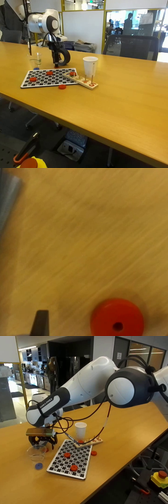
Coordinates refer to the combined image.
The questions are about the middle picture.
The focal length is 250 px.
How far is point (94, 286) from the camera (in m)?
0.172
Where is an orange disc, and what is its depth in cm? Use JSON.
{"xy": [111, 317], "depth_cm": 16.9}
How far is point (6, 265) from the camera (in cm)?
16.8
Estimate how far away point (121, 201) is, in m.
0.156
